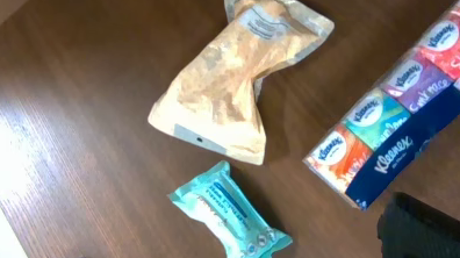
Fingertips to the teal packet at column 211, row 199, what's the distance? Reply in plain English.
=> 32.6 cm.
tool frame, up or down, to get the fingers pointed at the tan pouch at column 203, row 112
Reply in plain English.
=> In gripper coordinates, pointing straight at the tan pouch at column 203, row 112 requires the gripper to move down.
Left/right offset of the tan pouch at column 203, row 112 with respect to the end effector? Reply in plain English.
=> 0.6 cm to the right, more or less.
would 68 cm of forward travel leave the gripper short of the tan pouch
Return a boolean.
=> false
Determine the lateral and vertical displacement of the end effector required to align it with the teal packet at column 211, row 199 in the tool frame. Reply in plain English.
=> You'd move 1.5 cm to the right and 22.0 cm down.
